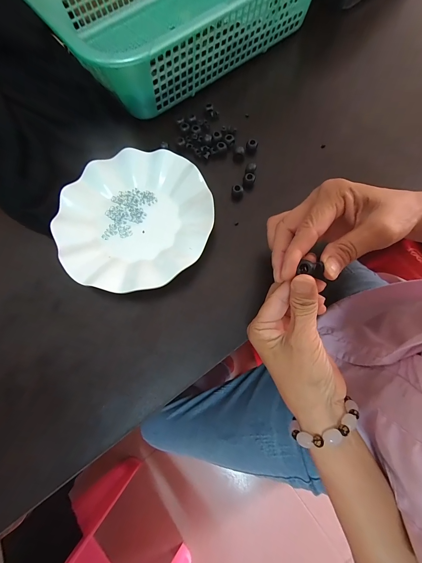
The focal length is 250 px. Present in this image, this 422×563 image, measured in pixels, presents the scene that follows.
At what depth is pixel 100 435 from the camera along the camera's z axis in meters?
0.25

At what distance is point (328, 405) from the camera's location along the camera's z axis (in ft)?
0.65

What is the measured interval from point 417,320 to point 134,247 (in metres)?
0.31

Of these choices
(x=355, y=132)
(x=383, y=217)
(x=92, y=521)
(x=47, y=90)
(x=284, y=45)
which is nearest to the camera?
(x=383, y=217)

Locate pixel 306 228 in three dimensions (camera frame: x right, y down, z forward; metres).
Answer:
(0.077, -0.043, 0.204)

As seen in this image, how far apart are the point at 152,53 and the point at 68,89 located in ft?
0.41

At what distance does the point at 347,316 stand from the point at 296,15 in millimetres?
446

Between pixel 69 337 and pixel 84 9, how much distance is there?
51.3 cm

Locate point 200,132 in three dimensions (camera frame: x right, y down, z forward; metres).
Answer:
(-0.015, -0.204, 0.348)

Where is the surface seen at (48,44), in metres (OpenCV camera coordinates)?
(-0.193, -0.281, 0.301)

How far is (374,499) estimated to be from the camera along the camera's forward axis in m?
0.21

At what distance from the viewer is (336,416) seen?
0.660 ft

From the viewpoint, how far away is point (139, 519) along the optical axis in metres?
0.82

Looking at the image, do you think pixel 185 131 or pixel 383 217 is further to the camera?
pixel 185 131

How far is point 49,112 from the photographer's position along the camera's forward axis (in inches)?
12.04

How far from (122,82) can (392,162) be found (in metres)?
0.35

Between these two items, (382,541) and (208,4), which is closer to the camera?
(382,541)

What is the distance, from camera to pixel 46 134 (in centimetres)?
30.4

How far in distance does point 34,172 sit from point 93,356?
0.727 feet

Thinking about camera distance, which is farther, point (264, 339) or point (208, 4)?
point (208, 4)

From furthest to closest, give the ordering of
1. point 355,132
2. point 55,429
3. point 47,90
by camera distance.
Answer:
point 355,132, point 47,90, point 55,429

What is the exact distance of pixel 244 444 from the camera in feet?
1.37

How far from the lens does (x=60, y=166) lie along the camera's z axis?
1.021ft
